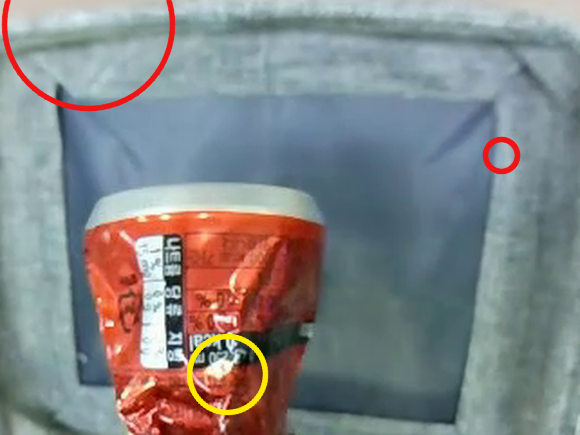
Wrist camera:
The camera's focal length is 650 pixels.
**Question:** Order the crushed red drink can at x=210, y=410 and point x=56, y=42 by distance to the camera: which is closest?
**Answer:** The crushed red drink can at x=210, y=410 is closest.

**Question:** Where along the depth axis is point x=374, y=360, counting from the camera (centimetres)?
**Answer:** I'd say 31.2 cm.

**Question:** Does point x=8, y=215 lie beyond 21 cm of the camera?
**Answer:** yep

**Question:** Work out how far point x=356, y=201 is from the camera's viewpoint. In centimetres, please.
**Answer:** Depth: 30.1 cm.

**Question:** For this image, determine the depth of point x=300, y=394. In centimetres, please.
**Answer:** 32.3 cm.

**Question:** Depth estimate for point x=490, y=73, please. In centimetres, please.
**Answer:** I'd say 27.0 cm.

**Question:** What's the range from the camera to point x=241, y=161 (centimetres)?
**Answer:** 30.6 cm.

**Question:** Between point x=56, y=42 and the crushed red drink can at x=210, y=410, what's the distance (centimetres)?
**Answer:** It comes to 21.9 cm.

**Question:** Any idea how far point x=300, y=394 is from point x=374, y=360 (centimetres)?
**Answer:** Roughly 4.2 cm.

